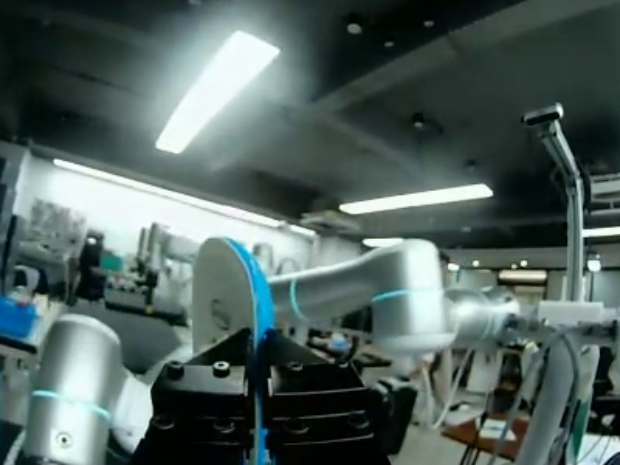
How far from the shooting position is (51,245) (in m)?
3.392

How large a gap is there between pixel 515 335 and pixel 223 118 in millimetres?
3240

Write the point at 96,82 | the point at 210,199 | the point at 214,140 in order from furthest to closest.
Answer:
the point at 210,199 → the point at 214,140 → the point at 96,82

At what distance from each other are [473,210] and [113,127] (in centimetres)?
516.3

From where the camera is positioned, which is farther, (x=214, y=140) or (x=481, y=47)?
(x=214, y=140)

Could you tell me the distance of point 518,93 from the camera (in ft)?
7.041

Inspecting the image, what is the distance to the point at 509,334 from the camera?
601 mm

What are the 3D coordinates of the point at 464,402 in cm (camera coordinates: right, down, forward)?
(175.9, 184.2, 296.9)

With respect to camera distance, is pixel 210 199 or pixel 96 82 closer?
pixel 96 82

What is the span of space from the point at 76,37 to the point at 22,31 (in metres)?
0.633

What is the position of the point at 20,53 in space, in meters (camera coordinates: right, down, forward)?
(-2.749, -1.766, 1.883)

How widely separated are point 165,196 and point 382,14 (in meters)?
3.802

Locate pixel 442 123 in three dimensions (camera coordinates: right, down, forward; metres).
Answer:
(1.284, -0.998, 2.805)

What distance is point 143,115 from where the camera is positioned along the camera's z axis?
3.142 m

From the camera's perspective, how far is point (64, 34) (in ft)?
5.963

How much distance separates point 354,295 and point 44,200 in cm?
475.3

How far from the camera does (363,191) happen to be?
178.49 inches

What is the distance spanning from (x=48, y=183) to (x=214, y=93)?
3.331 metres

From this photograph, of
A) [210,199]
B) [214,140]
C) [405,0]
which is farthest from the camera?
[210,199]

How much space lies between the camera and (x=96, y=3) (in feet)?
5.222

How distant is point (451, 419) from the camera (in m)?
2.583

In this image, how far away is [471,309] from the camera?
0.577m

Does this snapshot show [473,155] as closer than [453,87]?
No
